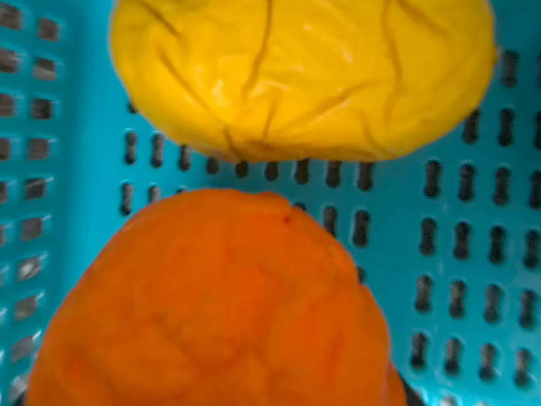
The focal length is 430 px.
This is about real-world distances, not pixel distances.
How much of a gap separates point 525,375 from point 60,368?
126mm

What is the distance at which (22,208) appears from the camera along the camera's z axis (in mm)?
113

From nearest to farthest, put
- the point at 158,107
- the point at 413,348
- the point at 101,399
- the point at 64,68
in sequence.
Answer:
the point at 101,399 < the point at 158,107 < the point at 64,68 < the point at 413,348

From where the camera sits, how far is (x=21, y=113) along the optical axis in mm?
106

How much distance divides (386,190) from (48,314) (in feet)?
0.35

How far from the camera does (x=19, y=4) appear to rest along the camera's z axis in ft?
0.32

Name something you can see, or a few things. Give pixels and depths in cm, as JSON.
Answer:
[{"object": "wrinkled yellow fruit", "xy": [301, 29], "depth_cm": 7.3}]

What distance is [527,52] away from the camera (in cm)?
12.4

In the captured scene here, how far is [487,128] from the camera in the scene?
12.7 centimetres

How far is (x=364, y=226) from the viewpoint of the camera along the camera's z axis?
0.13m

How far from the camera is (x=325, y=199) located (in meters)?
0.13

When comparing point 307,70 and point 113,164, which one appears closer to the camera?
point 307,70

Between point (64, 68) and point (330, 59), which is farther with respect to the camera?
point (64, 68)

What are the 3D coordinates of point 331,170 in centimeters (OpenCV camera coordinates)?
(1.8, -1.0, 13.3)

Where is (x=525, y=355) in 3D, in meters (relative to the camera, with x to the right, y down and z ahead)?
(0.069, 0.038, 0.137)

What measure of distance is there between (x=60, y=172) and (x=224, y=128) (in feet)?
0.22

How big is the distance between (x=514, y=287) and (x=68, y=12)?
0.476 ft

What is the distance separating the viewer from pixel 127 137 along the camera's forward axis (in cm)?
13.3
